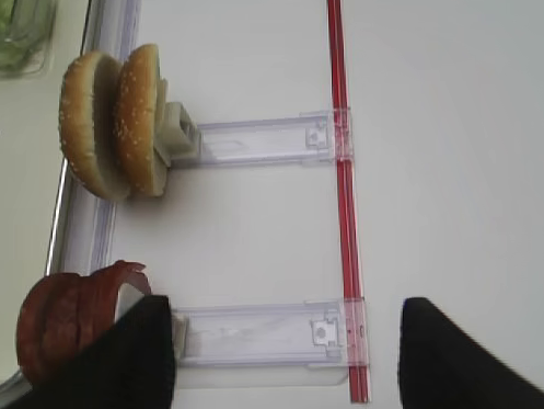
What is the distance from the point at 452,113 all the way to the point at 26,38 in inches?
12.15

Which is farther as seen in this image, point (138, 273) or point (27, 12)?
point (27, 12)

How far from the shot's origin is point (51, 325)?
283 millimetres

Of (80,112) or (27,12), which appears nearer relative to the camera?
(80,112)

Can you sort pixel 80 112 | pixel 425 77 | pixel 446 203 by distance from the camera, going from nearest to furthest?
pixel 80 112 → pixel 446 203 → pixel 425 77

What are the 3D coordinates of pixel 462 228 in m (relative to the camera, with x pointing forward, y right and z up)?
(0.332, 0.119, -0.015)

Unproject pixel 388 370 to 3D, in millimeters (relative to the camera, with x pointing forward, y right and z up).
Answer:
(307, 66, -94)

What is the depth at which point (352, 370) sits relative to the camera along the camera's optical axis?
0.309m

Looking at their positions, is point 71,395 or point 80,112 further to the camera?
point 80,112

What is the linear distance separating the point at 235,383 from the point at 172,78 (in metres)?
0.225

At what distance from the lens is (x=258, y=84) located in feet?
1.288

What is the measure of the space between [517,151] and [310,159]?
5.34 inches

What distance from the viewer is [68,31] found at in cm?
43.4

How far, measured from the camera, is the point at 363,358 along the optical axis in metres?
0.310

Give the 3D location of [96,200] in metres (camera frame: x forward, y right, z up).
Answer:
(0.372, -0.120, 0.003)

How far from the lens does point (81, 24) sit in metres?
0.435

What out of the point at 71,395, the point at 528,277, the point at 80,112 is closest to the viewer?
the point at 71,395

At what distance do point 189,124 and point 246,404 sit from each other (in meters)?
0.181

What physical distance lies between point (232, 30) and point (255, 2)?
0.031 metres

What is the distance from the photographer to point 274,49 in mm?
403

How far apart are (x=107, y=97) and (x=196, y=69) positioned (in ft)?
0.348

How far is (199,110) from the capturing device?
39.1 centimetres

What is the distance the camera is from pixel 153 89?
0.981 ft
